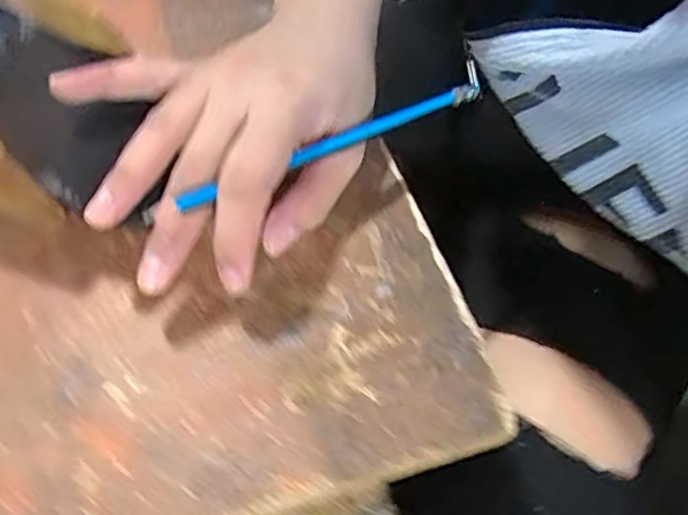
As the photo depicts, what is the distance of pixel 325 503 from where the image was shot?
0.24m

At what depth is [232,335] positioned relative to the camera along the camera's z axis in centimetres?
26.5

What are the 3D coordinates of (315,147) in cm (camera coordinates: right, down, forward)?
(-1.2, -4.6, 26.7)

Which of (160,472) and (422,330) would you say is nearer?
(160,472)

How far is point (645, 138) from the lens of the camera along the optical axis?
242 mm

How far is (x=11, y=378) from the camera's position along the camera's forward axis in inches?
9.99

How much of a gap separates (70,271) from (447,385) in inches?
6.68

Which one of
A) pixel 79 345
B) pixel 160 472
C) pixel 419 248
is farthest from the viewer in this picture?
pixel 419 248

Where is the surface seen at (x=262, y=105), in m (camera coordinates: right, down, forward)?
(-0.032, -0.060, 0.252)

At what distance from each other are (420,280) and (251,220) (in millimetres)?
84

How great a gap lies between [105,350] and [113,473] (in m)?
0.05

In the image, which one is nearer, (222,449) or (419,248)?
(222,449)

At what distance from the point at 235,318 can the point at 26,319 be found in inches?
3.45

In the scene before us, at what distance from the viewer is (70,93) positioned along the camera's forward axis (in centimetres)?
26.3

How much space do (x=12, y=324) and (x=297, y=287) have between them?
120mm

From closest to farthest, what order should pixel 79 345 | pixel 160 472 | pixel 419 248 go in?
pixel 160 472, pixel 79 345, pixel 419 248

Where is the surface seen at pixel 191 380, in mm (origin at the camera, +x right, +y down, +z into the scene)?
(-61, 50, 256)

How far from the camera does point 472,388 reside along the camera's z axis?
10.01 inches

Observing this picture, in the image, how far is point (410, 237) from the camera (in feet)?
0.96

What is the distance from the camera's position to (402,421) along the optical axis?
0.25m

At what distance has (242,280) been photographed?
0.25 meters

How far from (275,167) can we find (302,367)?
81 millimetres

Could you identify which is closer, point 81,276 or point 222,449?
point 222,449
